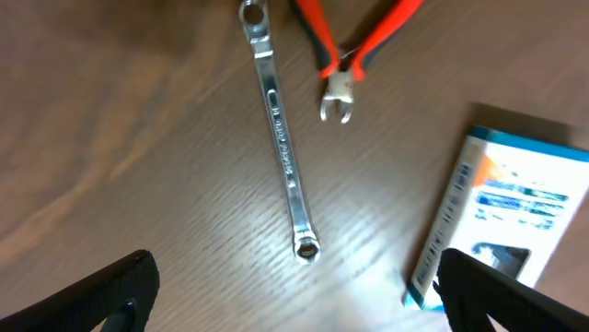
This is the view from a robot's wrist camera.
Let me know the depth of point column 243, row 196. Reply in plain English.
From the lens, point column 243, row 196 is about 20 centimeters away.

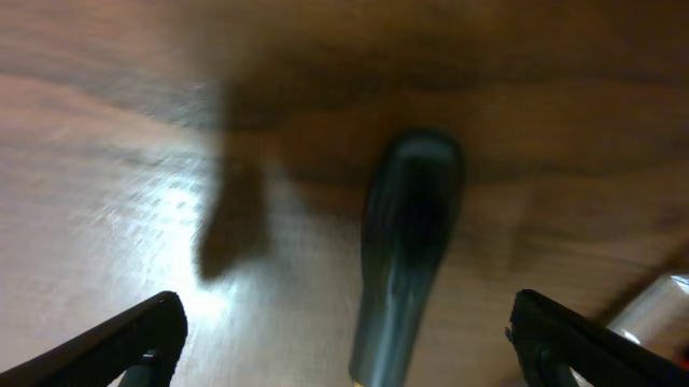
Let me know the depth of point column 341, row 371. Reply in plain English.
From the lens, point column 341, row 371 is about 12 centimeters away.

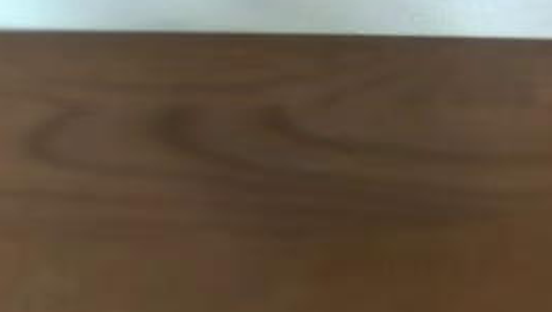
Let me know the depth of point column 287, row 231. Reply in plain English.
From the lens, point column 287, row 231 is about 46 centimeters away.

